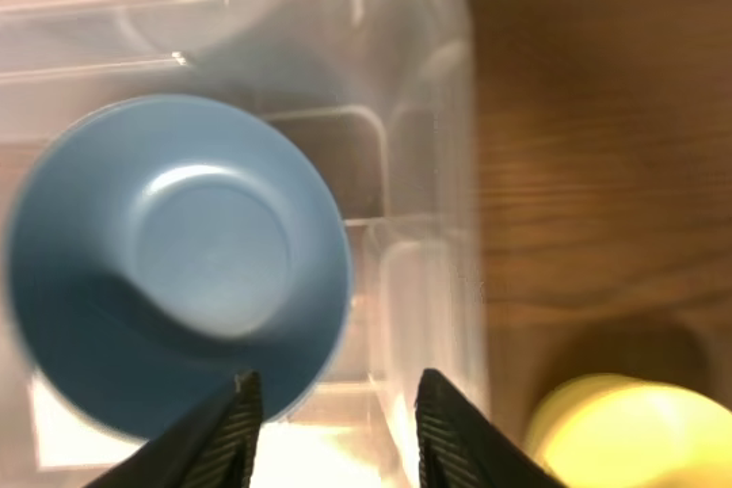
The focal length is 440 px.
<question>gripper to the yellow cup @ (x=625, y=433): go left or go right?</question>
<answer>right</answer>
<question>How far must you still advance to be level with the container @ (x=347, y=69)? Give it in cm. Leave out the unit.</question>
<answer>21.3</answer>
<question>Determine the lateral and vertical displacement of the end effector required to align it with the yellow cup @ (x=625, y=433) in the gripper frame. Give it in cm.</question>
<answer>18.0 to the right, then 14.8 down</answer>
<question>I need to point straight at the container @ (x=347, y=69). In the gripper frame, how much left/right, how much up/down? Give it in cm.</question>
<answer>0.7 to the right, then 5.6 up</answer>
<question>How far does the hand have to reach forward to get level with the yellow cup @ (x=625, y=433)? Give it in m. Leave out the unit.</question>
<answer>0.126</answer>
